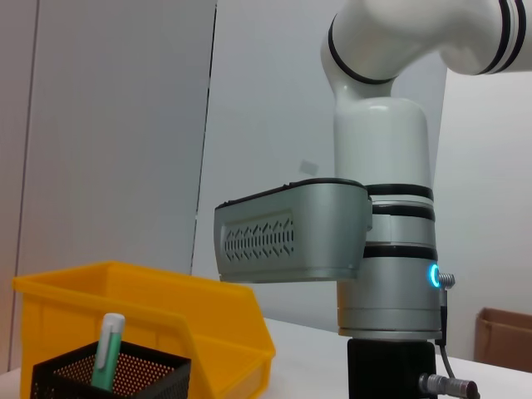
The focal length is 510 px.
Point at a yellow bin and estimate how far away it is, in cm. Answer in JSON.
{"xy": [208, 322], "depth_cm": 54.0}
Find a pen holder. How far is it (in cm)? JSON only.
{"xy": [148, 373], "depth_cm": 35.7}
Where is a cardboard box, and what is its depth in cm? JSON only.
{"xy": [503, 337], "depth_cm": 230.1}
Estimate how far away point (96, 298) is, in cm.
43.9
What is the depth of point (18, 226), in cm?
54.6
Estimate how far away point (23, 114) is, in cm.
53.7
